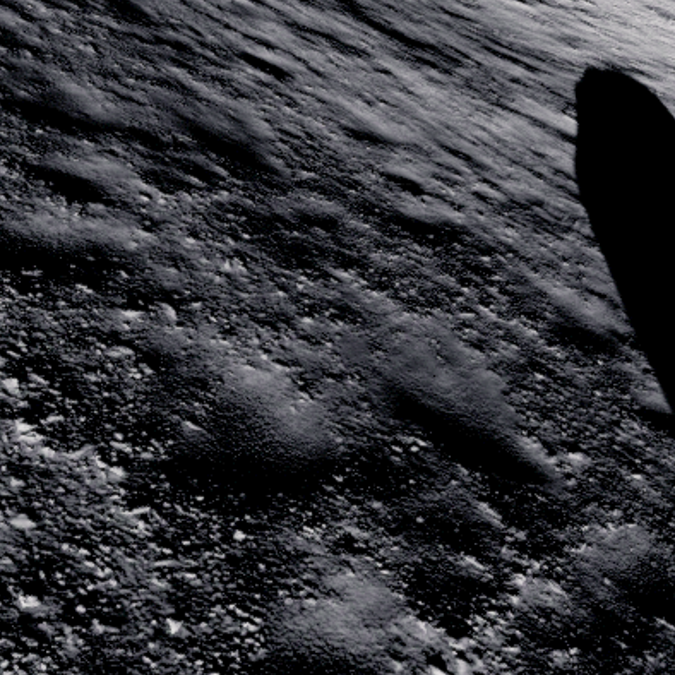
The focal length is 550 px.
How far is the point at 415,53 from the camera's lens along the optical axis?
11.4 m

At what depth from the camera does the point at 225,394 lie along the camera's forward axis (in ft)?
11.9

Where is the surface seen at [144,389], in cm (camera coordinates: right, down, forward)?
(-118, 30, 344)

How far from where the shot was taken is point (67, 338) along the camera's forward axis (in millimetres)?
3488

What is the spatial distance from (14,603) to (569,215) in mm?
8189

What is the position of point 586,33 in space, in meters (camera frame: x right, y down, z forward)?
(8.39, -10.23, 17.26)

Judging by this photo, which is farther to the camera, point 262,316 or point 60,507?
point 262,316

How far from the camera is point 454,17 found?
1444cm

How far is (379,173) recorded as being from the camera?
7.06 metres

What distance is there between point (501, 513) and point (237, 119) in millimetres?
5375

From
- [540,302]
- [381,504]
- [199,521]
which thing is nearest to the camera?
[199,521]

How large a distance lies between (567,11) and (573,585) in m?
20.9

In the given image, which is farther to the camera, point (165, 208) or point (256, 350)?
point (165, 208)

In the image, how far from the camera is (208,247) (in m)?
4.64

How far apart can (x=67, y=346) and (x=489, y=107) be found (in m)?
9.88

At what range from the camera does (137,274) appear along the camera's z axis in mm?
4086

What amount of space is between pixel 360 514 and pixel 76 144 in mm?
4144

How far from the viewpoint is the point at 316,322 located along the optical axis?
445cm

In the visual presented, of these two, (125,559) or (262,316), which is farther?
(262,316)

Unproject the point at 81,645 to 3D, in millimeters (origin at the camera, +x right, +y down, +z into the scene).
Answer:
(-1075, 1275, 2484)

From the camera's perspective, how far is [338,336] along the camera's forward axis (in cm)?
443

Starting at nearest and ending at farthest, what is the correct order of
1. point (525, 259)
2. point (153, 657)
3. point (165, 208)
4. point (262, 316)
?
point (153, 657) < point (262, 316) < point (165, 208) < point (525, 259)

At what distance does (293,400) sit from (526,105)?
1052 cm
